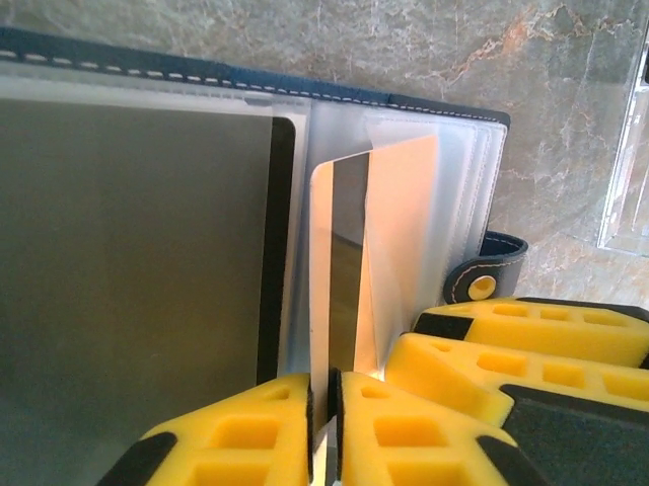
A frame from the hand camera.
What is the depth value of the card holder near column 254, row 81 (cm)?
around 7.5 centimetres

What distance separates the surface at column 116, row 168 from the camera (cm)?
around 6.5 centimetres

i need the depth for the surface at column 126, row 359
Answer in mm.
around 77 millimetres

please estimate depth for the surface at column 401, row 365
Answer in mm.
around 106 millimetres

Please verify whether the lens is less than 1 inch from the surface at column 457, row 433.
no

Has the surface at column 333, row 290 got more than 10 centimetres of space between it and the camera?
no

